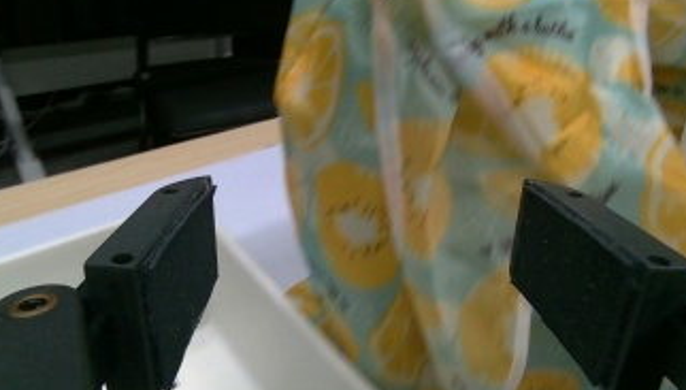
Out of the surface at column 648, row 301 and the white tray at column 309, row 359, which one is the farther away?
white tray at column 309, row 359
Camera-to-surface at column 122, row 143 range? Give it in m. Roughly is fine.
1.71
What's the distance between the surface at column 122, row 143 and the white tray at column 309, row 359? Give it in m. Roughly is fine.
1.72
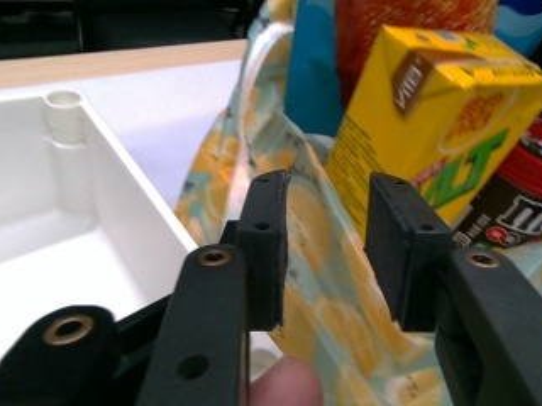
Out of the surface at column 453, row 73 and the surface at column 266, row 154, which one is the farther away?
surface at column 266, row 154
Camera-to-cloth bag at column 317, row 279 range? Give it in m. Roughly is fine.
0.16
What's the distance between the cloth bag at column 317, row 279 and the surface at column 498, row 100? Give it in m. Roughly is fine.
0.10
